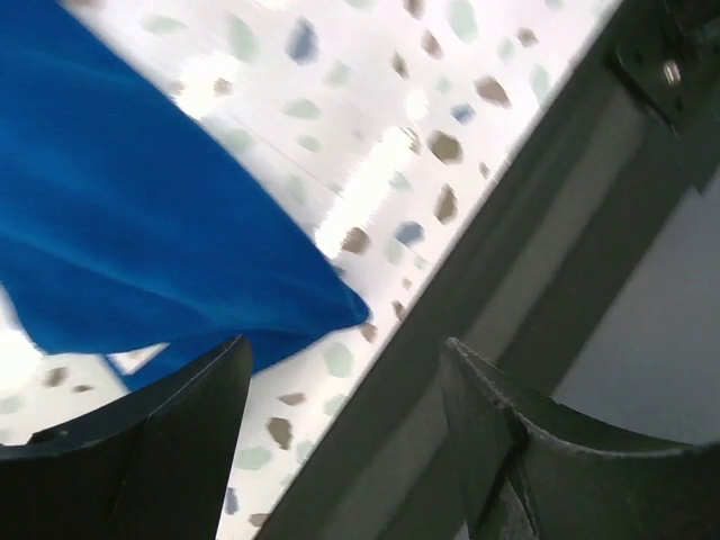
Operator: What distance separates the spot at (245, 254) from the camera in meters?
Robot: 0.209 m
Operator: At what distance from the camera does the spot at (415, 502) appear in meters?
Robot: 0.261 m
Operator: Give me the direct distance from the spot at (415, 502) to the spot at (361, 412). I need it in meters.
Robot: 0.069 m
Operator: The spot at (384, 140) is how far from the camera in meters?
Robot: 0.226 m
